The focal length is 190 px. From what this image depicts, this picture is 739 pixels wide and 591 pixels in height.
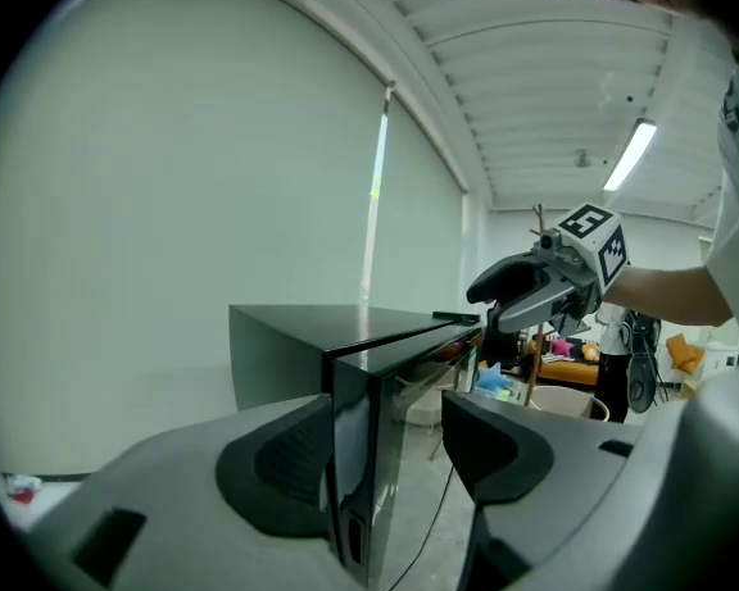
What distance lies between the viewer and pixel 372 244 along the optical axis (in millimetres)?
1047

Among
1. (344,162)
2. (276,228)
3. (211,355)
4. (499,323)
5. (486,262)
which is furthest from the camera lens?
(486,262)

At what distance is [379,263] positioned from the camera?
1.104m

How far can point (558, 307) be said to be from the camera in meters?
0.161

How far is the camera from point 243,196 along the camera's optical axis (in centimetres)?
54.1

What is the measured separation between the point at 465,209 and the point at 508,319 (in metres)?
2.690

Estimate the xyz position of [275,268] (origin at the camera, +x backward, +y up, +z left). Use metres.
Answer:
(-0.667, 0.097, 0.341)

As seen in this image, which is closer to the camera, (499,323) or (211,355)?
(499,323)

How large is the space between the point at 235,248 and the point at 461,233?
244.0 centimetres

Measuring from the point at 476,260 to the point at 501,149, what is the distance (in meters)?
1.421

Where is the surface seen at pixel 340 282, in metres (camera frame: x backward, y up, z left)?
(-0.907, 0.060, 0.136)

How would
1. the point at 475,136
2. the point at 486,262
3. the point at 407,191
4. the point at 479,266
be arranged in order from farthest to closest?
1. the point at 486,262
2. the point at 479,266
3. the point at 475,136
4. the point at 407,191

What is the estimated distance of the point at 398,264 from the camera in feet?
4.095

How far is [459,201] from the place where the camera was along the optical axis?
2167mm

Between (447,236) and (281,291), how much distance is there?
1.745 metres

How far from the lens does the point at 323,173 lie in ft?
2.494

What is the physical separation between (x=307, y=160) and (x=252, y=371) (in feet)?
2.611

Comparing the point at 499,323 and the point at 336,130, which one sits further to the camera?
the point at 336,130

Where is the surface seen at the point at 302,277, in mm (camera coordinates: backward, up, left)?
(-755, 72, 268)

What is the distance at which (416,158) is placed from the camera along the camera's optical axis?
51.67 inches

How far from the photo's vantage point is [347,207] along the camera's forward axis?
2.898 feet

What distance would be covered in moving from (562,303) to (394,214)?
1138 mm

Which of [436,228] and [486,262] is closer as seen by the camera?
[436,228]
